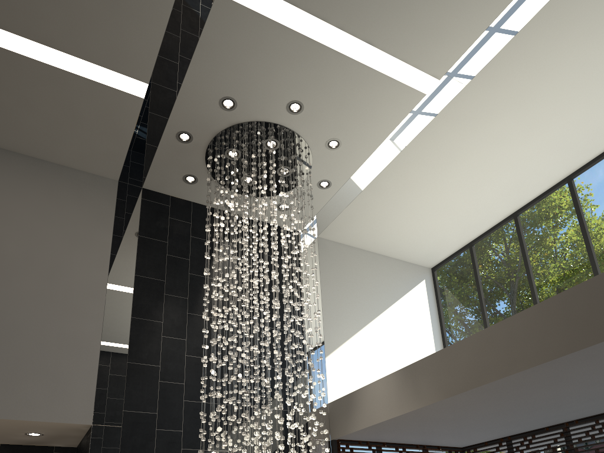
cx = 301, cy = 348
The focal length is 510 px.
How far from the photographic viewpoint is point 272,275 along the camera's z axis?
5.54 m

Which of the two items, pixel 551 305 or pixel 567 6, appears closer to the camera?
pixel 551 305

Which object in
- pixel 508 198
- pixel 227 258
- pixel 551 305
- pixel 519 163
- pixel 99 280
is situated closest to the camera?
pixel 551 305

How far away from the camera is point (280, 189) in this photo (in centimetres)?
626

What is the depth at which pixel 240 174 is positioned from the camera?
6427mm

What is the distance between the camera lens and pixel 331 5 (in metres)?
4.46

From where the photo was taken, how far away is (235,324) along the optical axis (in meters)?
4.95

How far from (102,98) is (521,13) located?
13.6ft

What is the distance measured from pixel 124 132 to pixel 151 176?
745mm

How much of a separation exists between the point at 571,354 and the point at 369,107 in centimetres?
341

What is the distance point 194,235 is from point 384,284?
10.3ft

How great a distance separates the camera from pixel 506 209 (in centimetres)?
735

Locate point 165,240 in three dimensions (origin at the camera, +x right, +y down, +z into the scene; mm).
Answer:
(-1740, -1373, 6480)

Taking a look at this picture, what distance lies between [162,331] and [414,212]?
3.95m

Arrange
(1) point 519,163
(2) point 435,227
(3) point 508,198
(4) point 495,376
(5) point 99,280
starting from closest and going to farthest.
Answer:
(4) point 495,376 → (5) point 99,280 → (1) point 519,163 → (3) point 508,198 → (2) point 435,227

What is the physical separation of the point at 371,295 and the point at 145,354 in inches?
145

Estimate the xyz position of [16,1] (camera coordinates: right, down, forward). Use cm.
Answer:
(-242, -295, 432)

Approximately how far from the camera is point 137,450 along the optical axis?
17.9 ft

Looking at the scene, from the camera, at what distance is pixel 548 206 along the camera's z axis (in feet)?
22.8

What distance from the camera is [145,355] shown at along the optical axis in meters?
5.84

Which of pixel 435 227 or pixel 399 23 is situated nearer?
pixel 399 23

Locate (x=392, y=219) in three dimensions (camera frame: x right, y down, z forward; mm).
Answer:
(1328, -1900, 7460)

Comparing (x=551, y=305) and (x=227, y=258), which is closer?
(x=551, y=305)
